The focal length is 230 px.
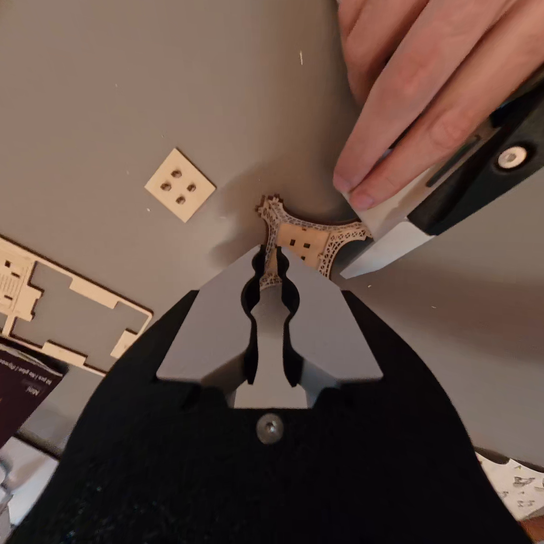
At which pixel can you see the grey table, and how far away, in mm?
[176,88], 127 mm

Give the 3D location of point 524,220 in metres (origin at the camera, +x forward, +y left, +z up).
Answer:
(0.167, -0.185, 0.038)

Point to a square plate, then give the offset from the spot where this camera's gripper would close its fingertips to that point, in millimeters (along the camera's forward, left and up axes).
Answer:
(180, 188), offset (-6, 59, 39)

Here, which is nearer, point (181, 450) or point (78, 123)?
point (181, 450)

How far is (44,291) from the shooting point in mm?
176

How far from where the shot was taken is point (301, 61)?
12.4 cm

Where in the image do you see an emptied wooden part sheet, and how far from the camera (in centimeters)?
(88, 291), 17.4 centimeters

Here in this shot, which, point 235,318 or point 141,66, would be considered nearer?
point 235,318

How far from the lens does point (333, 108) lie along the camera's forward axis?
134mm

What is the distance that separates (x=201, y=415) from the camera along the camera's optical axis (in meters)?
0.05

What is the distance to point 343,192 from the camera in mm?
123

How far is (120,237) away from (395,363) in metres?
0.18

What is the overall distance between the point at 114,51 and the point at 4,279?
0.17m

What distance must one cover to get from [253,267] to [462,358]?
24.4 centimetres

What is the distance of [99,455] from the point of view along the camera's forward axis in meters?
0.05

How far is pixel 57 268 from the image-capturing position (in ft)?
0.54

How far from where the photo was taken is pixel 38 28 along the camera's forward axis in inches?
4.48

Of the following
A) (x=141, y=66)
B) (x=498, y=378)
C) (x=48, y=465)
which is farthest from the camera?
(x=48, y=465)

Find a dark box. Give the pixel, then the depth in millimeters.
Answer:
[23,391], 185 millimeters

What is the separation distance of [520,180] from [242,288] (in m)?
0.10

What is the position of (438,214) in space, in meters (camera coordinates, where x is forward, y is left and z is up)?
(0.096, -0.070, 0.024)
